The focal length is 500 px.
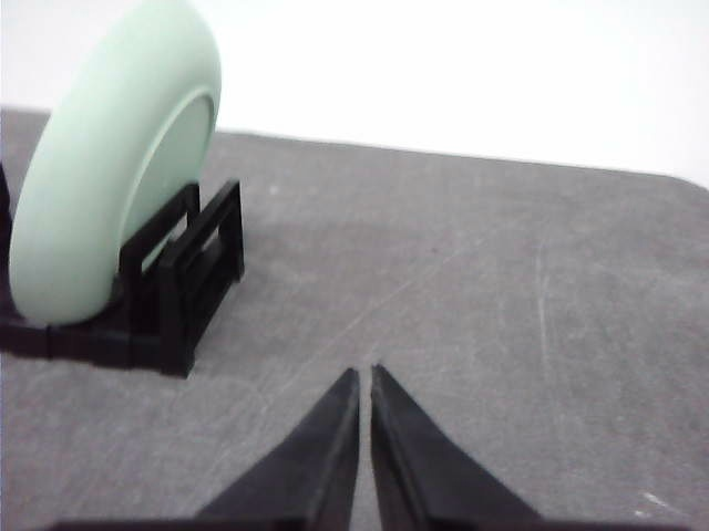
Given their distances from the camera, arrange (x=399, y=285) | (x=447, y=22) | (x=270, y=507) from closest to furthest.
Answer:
(x=270, y=507)
(x=399, y=285)
(x=447, y=22)

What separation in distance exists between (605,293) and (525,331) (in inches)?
4.03

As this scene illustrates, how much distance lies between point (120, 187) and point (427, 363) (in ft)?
0.67

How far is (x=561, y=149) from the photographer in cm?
69.7

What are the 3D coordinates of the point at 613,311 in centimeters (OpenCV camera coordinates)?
(19.6, 3.7, 39.6)

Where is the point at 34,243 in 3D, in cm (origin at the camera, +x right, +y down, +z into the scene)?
(-14.2, -0.9, 21.6)

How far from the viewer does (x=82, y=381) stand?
0.29 meters

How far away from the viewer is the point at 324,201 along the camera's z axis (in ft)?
1.74

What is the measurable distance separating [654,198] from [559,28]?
0.24 metres

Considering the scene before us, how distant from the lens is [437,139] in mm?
699

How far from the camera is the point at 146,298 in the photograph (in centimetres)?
29.9

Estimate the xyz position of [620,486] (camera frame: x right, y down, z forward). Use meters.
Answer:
(0.131, 0.113, 0.256)

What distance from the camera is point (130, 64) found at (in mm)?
221

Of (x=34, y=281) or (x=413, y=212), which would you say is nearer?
(x=34, y=281)

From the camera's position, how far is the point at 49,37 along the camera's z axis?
2.153ft

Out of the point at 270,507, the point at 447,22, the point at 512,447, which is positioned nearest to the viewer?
the point at 270,507

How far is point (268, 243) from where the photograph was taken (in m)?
0.44

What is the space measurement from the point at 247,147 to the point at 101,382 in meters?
0.43

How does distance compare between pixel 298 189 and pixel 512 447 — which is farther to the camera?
pixel 298 189

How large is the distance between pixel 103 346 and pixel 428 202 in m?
0.36

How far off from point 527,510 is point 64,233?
0.22 meters

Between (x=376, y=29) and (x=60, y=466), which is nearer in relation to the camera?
(x=60, y=466)

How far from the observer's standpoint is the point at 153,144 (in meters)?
0.24
